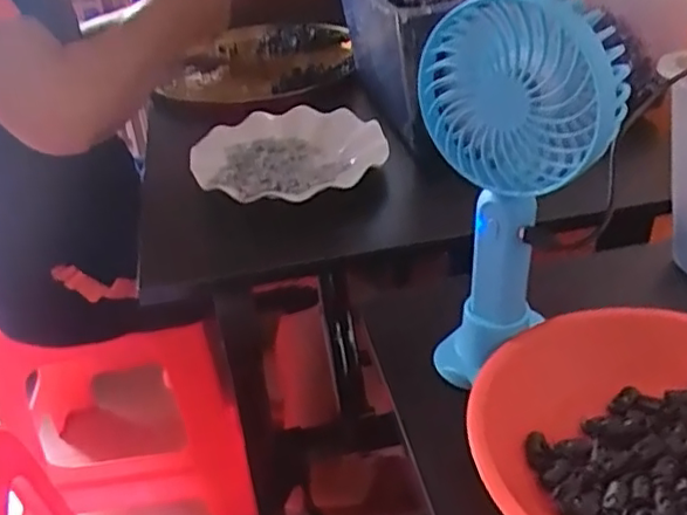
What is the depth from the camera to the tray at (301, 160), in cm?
69.0
